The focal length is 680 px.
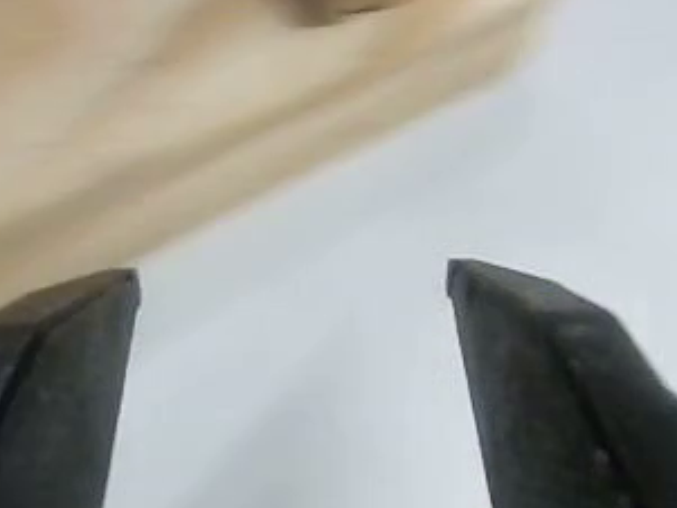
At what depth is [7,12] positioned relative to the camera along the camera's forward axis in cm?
13.7

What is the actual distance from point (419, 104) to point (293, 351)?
0.253 feet

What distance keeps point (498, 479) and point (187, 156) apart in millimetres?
83

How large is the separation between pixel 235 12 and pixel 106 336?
0.298 ft

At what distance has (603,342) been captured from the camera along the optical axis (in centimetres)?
7.1

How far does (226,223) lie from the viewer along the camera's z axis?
0.156 meters

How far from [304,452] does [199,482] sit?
2.0 centimetres

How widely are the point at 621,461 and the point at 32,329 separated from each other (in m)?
0.059

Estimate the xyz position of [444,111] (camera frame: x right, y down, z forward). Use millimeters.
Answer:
(29, -40, 188)

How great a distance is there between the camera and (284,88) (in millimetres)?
143

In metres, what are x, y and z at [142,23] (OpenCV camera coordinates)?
(-0.042, -0.050, 0.143)

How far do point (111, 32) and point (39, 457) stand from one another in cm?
9.9

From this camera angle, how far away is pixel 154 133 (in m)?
0.129

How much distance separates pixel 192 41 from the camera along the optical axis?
14.3 centimetres

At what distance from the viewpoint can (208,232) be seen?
0.154 meters

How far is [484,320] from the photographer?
0.293 feet

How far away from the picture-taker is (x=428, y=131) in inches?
7.18

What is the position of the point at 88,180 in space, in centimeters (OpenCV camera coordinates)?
(-4.5, -1.3, 12.1)
